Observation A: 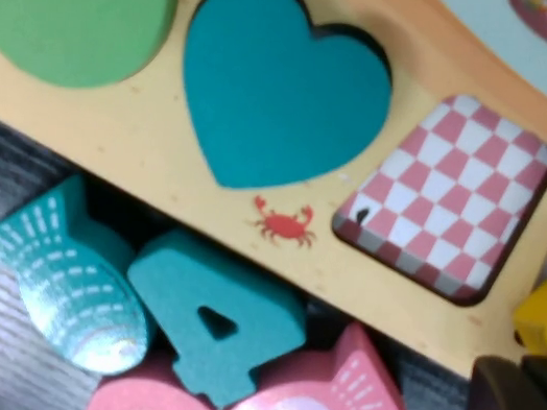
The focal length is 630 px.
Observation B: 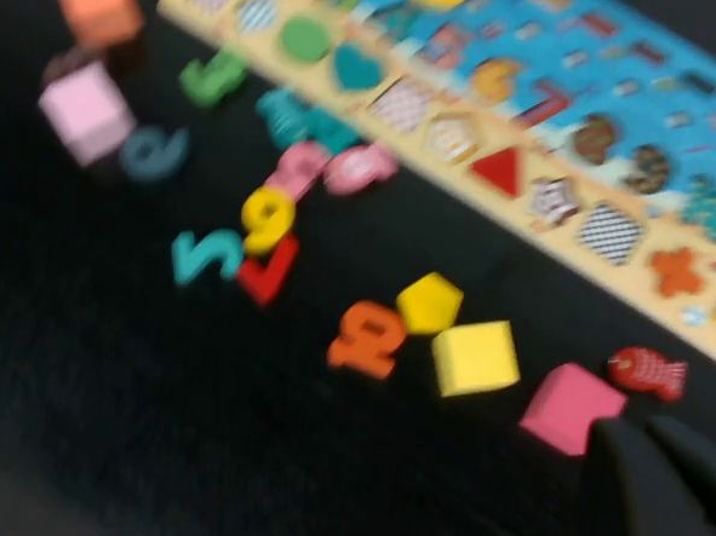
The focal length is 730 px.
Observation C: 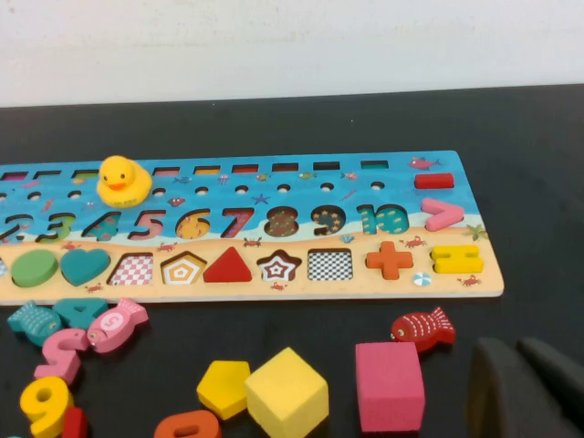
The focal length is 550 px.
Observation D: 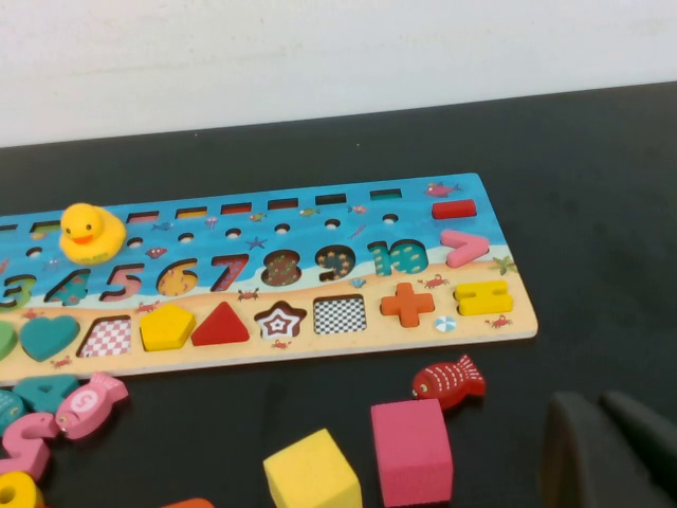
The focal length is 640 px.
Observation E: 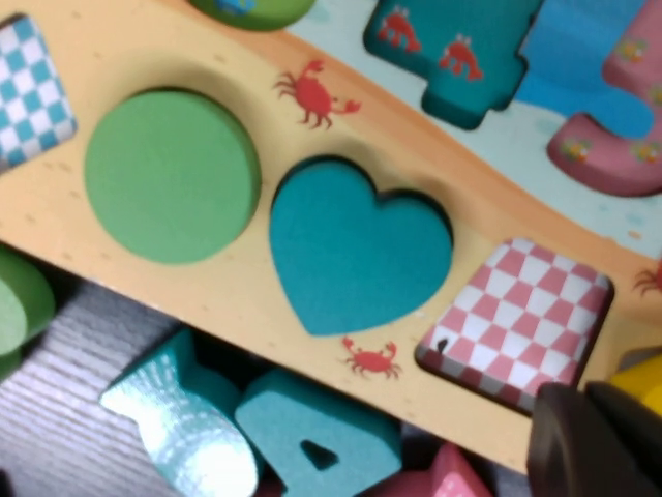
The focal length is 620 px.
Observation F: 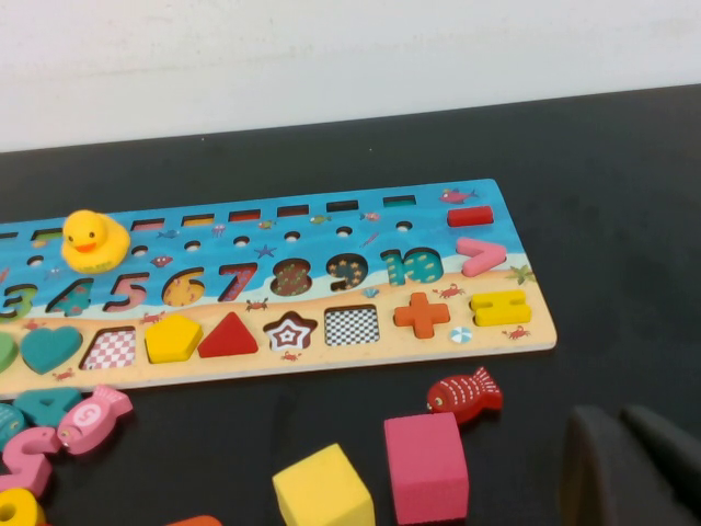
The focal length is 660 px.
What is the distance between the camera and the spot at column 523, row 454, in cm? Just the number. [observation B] 45.8
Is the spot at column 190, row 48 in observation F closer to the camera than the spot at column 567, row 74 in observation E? no
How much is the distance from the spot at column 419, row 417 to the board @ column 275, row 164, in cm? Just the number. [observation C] 30.1
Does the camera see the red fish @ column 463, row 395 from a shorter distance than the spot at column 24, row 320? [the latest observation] yes
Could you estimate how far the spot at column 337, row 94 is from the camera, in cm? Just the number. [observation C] 66.9
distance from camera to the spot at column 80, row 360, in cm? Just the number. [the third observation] 40.3
